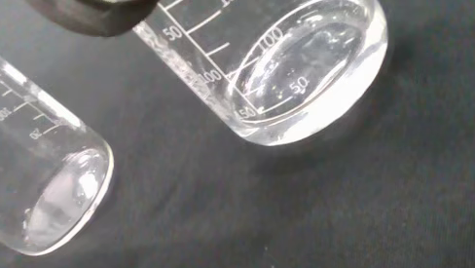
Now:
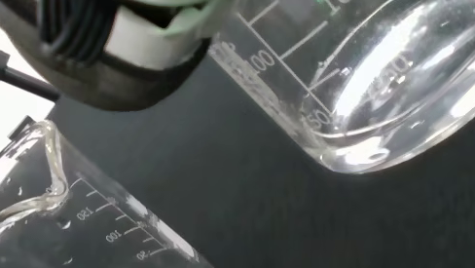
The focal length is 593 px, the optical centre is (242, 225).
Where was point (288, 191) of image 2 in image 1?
hidden
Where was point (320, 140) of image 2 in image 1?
moved
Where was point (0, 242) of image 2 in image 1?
out of view
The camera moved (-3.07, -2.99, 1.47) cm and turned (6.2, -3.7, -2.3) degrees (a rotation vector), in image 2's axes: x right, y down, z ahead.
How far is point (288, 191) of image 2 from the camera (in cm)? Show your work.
Same point in image 1: hidden, so can't triangulate
Estimated depth ≈ 27.1 cm
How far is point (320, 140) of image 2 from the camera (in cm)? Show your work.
Same point in image 1: it moved, so can't triangulate
Estimated depth ≈ 23.9 cm
